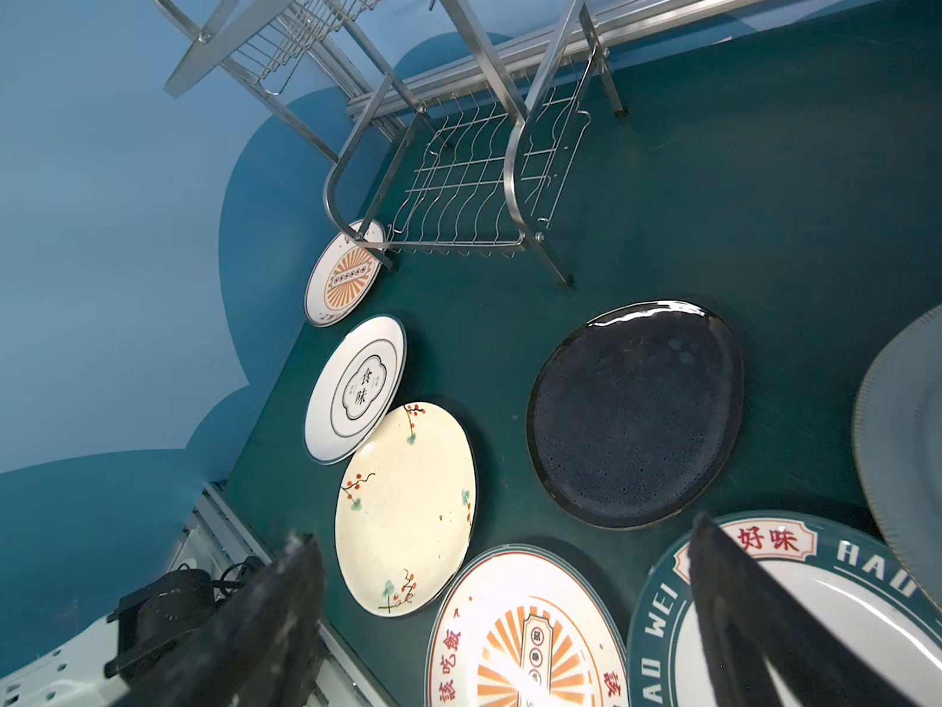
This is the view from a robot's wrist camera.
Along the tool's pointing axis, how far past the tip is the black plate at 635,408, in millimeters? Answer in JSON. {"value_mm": 209}
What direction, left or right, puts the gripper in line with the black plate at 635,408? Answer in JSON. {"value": "right"}
